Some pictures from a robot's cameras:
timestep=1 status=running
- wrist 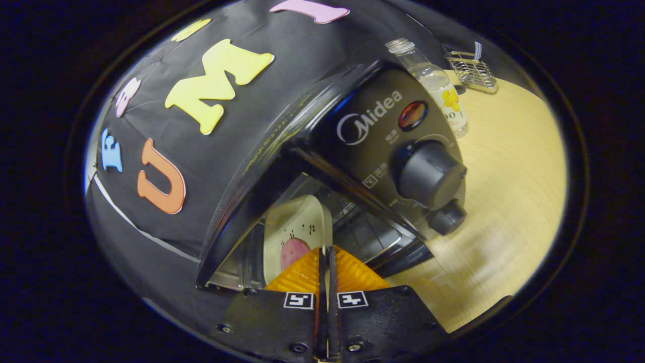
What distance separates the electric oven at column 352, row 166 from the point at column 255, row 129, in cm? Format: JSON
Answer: {"value_cm": 43.8}
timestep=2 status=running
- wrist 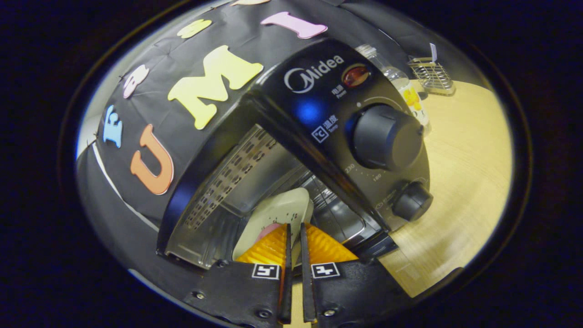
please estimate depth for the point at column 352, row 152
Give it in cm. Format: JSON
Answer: {"value_cm": 6.5}
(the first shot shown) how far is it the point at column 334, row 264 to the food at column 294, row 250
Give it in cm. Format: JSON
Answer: {"value_cm": 8.1}
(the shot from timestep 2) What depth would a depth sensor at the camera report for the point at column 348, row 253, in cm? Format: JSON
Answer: {"value_cm": 7.6}
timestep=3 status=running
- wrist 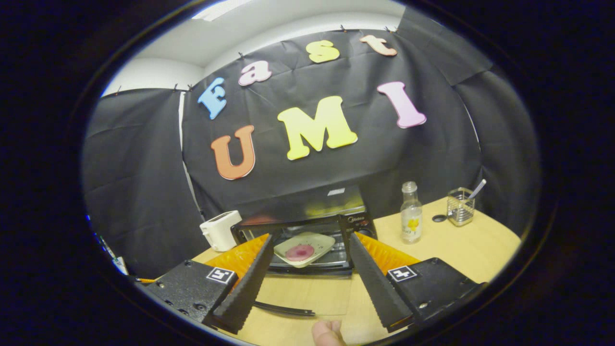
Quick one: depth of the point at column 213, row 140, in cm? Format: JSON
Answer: {"value_cm": 83.0}
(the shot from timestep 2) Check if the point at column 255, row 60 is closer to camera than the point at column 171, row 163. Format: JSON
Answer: {"value": true}
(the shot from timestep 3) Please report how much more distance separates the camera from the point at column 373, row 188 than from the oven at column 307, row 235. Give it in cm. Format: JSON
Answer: {"value_cm": 20.1}
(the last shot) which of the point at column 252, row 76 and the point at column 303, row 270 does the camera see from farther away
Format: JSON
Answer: {"value": "point at column 252, row 76"}
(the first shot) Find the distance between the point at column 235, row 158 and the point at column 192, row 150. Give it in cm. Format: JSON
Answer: {"value_cm": 16.5}
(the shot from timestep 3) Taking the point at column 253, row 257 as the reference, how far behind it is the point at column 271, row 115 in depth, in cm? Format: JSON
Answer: {"value_cm": 64.2}
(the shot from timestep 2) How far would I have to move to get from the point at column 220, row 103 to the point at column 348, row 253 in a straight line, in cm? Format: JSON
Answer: {"value_cm": 52.8}
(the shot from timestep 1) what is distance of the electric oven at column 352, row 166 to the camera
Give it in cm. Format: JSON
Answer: {"value_cm": 6.4}
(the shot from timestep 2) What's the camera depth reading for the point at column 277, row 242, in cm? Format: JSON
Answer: {"value_cm": 9.6}
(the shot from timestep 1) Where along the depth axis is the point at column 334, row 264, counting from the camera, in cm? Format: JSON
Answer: {"value_cm": 10.0}
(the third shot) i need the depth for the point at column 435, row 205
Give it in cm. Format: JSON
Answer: {"value_cm": 42.4}
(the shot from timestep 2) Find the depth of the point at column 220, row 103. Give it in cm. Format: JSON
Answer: {"value_cm": 40.5}
